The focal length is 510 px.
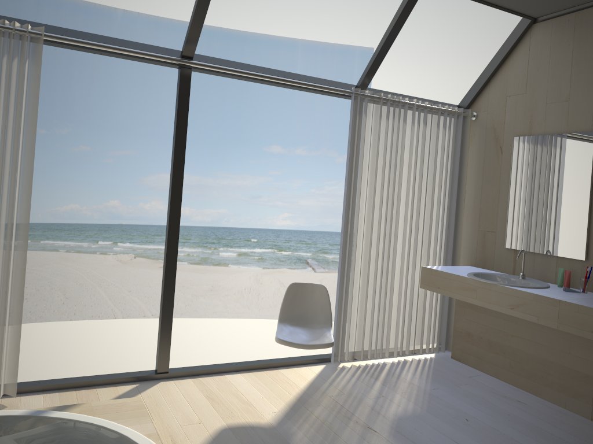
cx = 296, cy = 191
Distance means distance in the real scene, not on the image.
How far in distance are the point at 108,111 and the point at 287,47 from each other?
16.7ft

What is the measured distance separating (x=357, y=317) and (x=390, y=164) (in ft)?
4.01

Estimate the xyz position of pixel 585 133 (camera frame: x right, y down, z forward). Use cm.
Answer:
(197, -39, 349)

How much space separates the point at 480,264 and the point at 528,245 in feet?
1.67

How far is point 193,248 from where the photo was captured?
13.7 meters

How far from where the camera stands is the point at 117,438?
7.50 ft

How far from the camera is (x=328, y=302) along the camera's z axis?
3.46 meters

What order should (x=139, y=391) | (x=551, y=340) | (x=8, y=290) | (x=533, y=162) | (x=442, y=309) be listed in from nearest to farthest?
(x=8, y=290) < (x=139, y=391) < (x=551, y=340) < (x=533, y=162) < (x=442, y=309)

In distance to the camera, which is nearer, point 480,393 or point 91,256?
point 480,393

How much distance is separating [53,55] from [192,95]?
134 inches

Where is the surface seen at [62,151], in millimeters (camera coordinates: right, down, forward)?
(-5644, -957, 12382)

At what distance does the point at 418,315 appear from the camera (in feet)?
13.9

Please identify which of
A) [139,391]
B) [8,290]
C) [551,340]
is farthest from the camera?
[551,340]

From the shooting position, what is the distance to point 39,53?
285 centimetres

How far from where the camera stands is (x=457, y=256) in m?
4.36

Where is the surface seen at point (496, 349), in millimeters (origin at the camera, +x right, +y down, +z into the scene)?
(1513, 1201, 3886)

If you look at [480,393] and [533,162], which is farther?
[533,162]

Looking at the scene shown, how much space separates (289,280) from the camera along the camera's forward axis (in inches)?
564

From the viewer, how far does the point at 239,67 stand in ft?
11.6

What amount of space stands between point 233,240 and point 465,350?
33.8 feet

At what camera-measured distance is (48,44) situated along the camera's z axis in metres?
3.02

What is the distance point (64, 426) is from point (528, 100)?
372 cm
